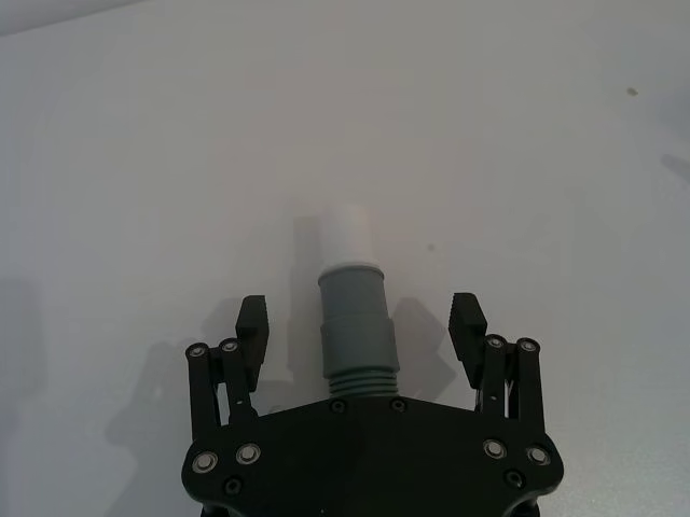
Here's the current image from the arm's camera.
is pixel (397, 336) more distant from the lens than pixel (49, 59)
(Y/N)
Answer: N
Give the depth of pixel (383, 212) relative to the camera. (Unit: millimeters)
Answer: 198mm
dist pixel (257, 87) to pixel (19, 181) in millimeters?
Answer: 124mm
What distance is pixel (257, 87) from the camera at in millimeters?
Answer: 230mm
